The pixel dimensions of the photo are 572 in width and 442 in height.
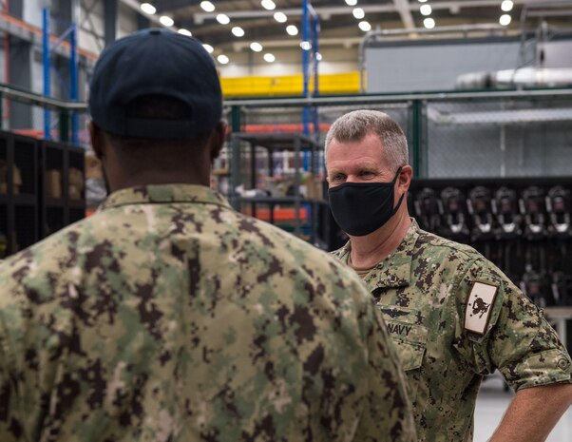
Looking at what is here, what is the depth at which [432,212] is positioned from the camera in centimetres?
845

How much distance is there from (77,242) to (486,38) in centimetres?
1243

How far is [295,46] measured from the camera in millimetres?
25234

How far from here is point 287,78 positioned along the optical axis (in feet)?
58.2

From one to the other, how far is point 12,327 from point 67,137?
8468 mm

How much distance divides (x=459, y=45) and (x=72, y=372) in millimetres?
12105

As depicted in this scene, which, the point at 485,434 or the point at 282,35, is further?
the point at 282,35

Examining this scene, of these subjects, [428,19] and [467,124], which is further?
[428,19]

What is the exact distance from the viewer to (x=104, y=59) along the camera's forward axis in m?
1.13

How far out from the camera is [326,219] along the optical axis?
28.6ft

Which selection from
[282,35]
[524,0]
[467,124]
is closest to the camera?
[467,124]

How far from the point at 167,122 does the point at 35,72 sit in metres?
19.4

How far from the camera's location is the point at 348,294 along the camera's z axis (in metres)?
1.14

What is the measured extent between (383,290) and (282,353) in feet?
3.47

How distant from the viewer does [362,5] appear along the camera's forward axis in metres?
21.2

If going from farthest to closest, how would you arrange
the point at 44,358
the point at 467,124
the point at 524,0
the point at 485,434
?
1. the point at 524,0
2. the point at 467,124
3. the point at 485,434
4. the point at 44,358

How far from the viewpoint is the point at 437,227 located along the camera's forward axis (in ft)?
27.8

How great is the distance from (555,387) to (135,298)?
1.21 meters

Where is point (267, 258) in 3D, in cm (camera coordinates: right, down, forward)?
(-2, 5, 112)

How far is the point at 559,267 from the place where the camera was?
27.7 ft

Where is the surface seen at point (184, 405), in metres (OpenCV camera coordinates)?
(-0.12, 0.22, 1.07)

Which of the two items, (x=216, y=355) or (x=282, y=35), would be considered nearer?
(x=216, y=355)

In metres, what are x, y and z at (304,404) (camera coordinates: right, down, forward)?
(0.02, 0.23, 1.11)
